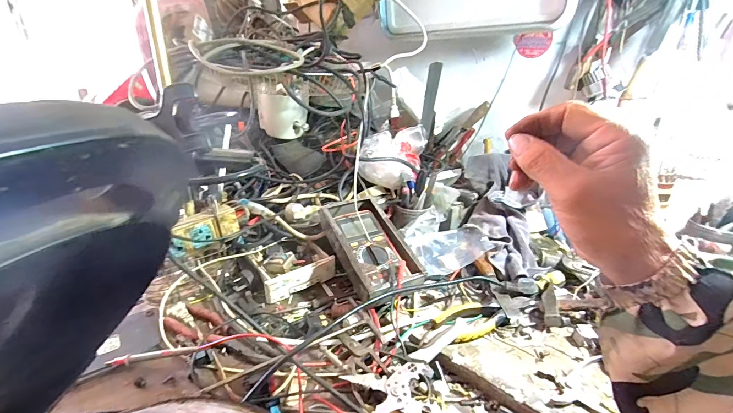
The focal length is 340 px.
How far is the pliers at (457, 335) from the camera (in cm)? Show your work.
Edge pixels: (408, 356), (502, 311)
Actual size parallel to the image plane ≈ 14.5 cm
Size in pixels = √((502 − 408)² + (356 − 311)²) = 104 px
Depth = focal length × actual size / size in pixels = 340 × 14.5 / 104 = 47.4 cm
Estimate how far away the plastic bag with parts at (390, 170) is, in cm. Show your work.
Edge pixels: (361, 149), (424, 149)
Actual size parallel to the image plane ≈ 13.8 cm
Size in pixels = 424 − 361 = 63 px
Depth = focal length × actual size / size in pixels = 340 × 13.8 / 63 = 74.5 cm
